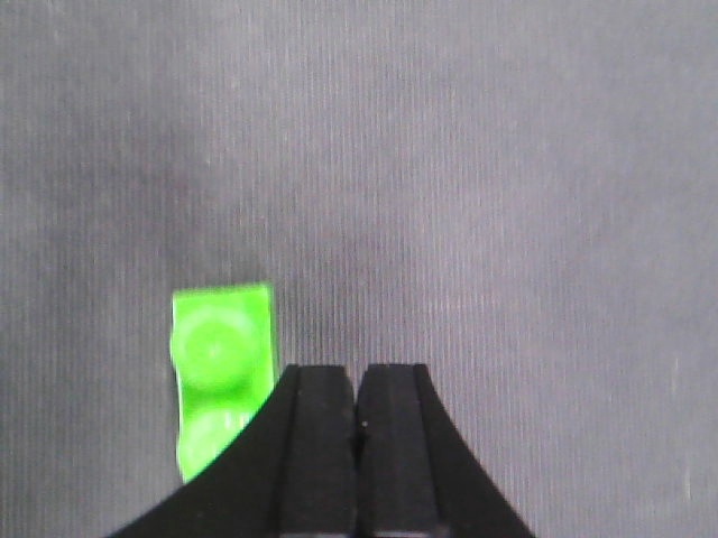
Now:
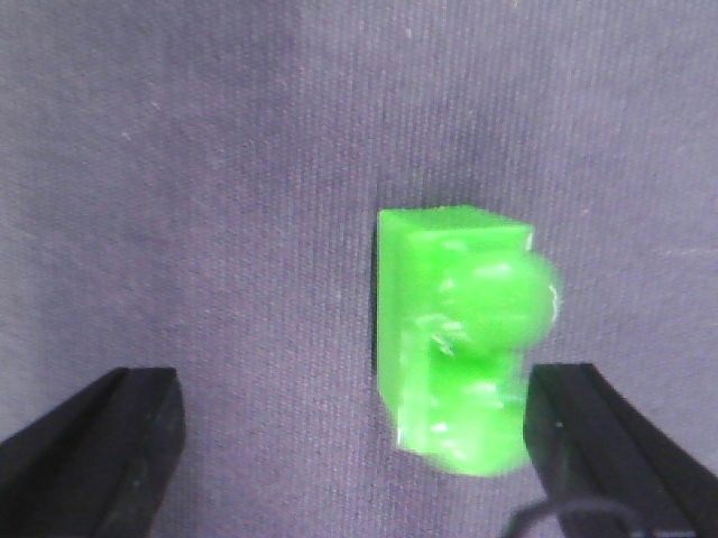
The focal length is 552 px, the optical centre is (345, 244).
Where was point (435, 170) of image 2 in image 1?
[240, 259]
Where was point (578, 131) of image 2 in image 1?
[346, 220]
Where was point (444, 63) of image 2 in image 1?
[237, 177]
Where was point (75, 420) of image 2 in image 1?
on the gripper
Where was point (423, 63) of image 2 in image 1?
[220, 177]
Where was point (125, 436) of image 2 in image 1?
on the gripper
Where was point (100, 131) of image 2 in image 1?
out of view
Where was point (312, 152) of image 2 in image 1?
[133, 253]
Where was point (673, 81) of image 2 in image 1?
[407, 179]
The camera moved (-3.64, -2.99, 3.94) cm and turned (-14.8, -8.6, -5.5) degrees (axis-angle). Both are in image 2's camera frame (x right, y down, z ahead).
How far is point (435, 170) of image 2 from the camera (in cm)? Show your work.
Same point in image 1: (240, 259)
Lens distortion: small
Without the rotation = (240, 259) rotated by (14.8, 8.6, 5.5) degrees = (329, 109)
Disparity in x = 329 - 435 = -106 px
Pixels from centre = 329 - 345 = -16 px
Depth = (focal length × move right - pixels from centre × move ahead) / disparity = (552 × (-3.64) - (-16) × 3.94) / (-106) = (-2009.28 - (-63.04)) / (-106) = -1946.24 / (-106) = 18.4 cm
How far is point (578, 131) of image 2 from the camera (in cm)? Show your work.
Same point in image 1: (346, 220)
Lens distortion: small
Without the rotation = (346, 220) rotated by (14.8, 8.6, 5.5) degrees = (441, 75)
Disparity in x = 441 - 578 = -137 px
Pixels from centre = 441 - 345 = 96 px
Depth = (focal length × move right - pixels from centre × move ahead) / disparity = (552 × (-3.64) - 96 × 3.94) / (-137) = (-2009.28 - 378.24) / (-137) = -2387.52 / (-137) = 17.4 cm
